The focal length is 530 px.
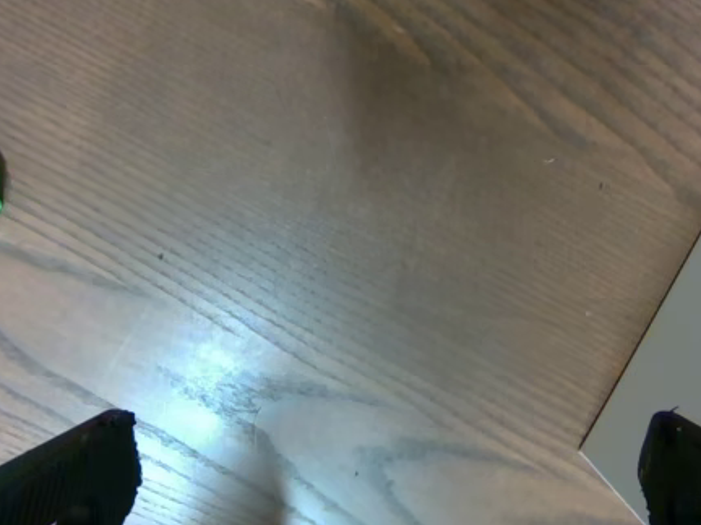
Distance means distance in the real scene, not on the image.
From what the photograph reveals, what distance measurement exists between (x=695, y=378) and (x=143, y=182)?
0.302 m

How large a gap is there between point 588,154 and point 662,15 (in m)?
0.087

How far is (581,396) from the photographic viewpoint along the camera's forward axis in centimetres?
31.0

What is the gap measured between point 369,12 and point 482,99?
77 millimetres

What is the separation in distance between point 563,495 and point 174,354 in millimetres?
249

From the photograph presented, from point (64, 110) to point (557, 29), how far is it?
268 millimetres

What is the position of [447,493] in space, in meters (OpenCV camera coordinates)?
(0.059, 0.140, 0.318)

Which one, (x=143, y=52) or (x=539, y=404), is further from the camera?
(x=539, y=404)

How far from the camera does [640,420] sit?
0.904 ft

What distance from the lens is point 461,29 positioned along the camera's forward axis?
0.279 m

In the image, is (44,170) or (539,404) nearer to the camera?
(44,170)

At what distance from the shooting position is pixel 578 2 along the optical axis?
10.92 inches

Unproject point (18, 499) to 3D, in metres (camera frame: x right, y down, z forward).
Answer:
(-0.043, 0.031, 0.071)

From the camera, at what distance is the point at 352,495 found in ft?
1.038

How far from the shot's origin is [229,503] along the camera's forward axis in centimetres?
31.6

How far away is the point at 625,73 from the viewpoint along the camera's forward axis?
0.283m

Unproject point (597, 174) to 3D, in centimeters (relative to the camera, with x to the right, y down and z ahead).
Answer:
(14.1, -5.0, 29.1)

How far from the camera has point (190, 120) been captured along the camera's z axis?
284 mm

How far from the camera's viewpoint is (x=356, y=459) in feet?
1.028

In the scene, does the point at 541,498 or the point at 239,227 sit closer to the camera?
the point at 239,227

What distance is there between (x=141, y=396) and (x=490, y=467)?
8.21 inches
